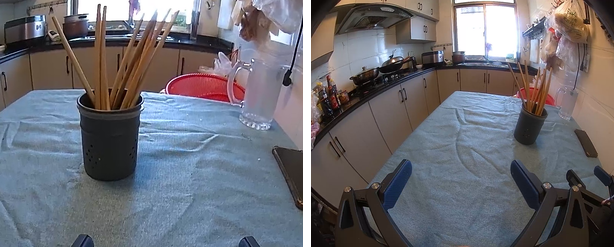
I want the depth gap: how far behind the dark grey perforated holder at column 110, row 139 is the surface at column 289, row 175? 49 millimeters
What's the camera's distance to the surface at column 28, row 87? 1538 millimeters
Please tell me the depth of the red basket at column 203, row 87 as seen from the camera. 1010 millimeters
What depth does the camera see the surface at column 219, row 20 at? 1635 millimeters
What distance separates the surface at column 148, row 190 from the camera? 276 millimeters
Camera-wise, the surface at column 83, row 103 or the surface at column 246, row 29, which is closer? the surface at column 83, row 103
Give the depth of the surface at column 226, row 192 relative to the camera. 280 millimeters
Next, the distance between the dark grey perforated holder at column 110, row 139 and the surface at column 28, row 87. 1580 millimeters
